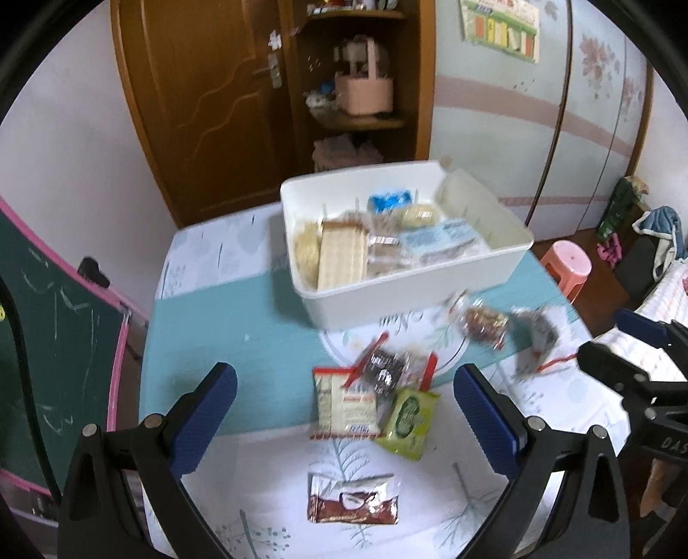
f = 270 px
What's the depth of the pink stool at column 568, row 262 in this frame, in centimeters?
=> 84.4 centimetres
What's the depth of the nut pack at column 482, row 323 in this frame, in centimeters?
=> 28.0 centimetres
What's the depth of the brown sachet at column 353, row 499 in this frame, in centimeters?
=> 18.4 centimetres
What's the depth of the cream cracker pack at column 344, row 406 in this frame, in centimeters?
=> 24.3 centimetres
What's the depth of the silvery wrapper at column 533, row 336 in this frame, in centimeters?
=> 26.4 centimetres
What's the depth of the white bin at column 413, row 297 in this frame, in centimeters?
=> 29.8 centimetres
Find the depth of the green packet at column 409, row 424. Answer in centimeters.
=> 22.6 centimetres
